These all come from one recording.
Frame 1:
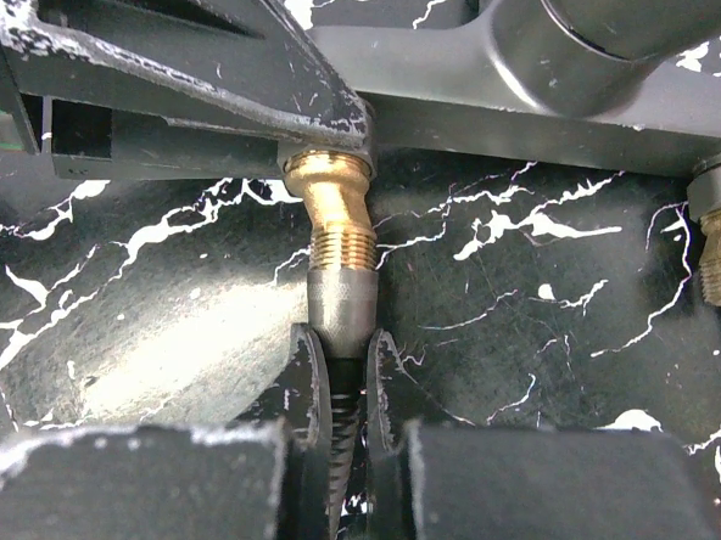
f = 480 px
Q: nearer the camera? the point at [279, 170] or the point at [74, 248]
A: The point at [279, 170]
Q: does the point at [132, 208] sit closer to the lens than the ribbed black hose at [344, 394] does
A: Nope
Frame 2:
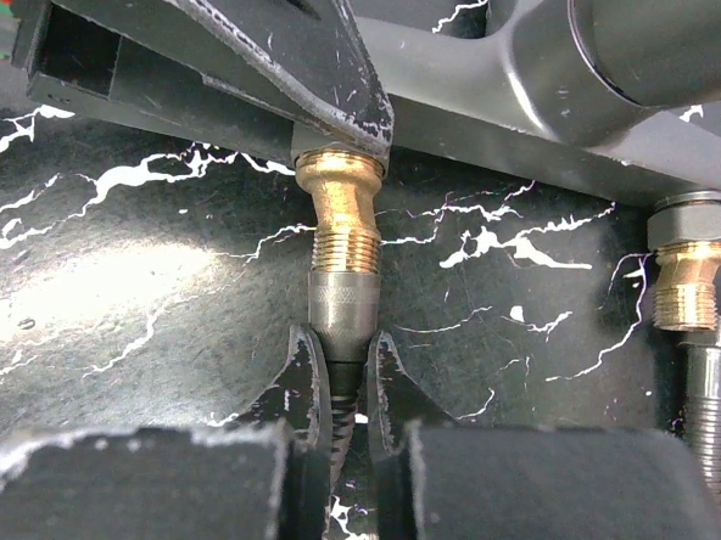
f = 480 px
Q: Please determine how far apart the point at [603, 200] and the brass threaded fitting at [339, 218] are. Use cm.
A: 13.1 centimetres
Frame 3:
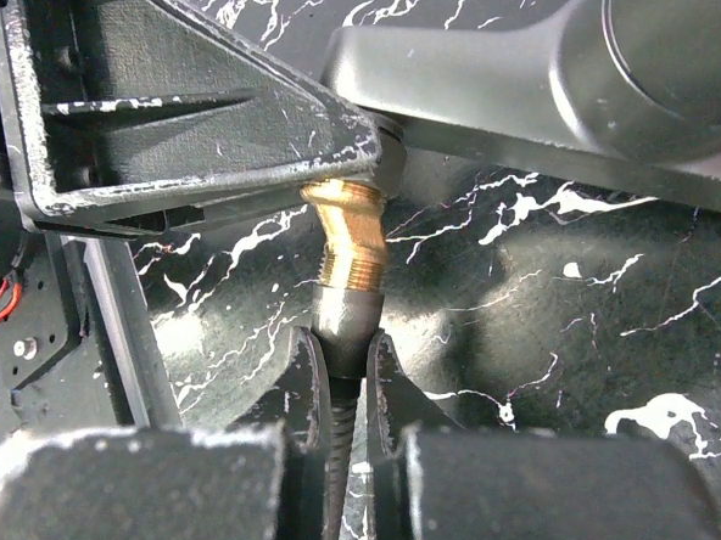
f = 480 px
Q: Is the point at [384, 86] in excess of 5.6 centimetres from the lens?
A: Yep
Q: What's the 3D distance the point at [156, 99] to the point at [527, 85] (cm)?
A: 9.2 centimetres
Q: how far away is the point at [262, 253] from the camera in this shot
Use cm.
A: 24.1 centimetres
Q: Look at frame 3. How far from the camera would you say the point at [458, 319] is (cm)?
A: 19.0 centimetres
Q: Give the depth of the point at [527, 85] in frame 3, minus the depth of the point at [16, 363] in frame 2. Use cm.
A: -3.5 centimetres
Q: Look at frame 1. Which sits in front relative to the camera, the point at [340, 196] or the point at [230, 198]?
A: The point at [340, 196]
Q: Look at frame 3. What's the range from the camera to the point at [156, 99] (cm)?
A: 11.7 centimetres
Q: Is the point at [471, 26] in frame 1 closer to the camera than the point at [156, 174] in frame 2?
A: Yep
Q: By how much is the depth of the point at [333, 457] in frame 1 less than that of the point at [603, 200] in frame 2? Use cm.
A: 7.1 centimetres
